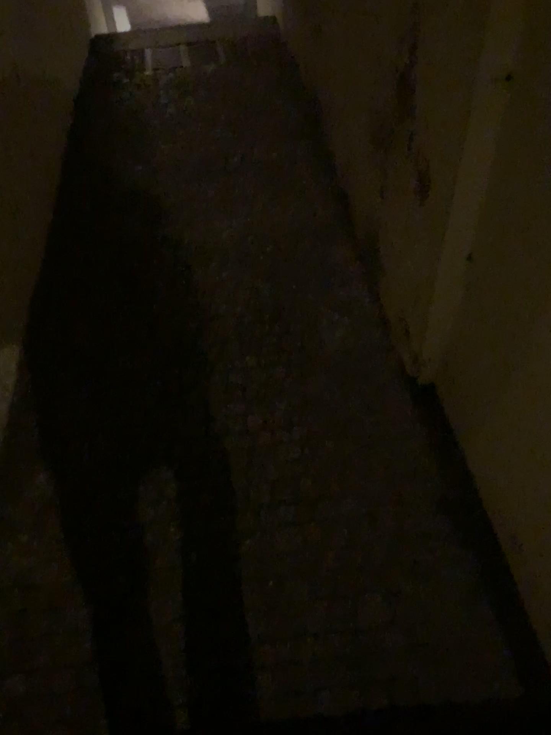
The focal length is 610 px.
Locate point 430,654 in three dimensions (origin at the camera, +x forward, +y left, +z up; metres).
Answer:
(1.39, -0.36, -0.67)

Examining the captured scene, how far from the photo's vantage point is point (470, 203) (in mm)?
1416

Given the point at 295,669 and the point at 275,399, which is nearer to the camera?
the point at 295,669

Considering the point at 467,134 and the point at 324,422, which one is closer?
the point at 467,134

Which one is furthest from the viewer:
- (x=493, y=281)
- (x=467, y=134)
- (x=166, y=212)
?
(x=166, y=212)

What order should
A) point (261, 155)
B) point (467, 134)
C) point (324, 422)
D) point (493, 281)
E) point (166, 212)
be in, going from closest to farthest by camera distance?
point (467, 134) < point (493, 281) < point (324, 422) < point (166, 212) < point (261, 155)

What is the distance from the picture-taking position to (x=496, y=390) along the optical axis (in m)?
1.49

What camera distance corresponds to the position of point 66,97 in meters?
3.14

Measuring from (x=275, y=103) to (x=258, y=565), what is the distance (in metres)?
2.65

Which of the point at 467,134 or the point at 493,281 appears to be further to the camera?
the point at 493,281

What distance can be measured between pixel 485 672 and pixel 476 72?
128 cm

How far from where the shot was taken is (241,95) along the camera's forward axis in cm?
349

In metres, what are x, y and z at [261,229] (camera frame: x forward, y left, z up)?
(2.56, 0.05, 0.54)

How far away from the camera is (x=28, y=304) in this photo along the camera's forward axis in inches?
88.4

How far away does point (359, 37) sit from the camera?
81.1 inches

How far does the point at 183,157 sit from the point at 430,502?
7.00ft

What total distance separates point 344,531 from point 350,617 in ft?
0.73

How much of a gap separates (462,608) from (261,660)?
0.49 metres

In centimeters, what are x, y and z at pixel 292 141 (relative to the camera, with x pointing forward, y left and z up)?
(308, -9, 110)

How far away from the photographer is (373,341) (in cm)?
209

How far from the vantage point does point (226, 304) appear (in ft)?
7.41

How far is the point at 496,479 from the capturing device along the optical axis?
5.06 feet

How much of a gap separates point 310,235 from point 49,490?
141 cm
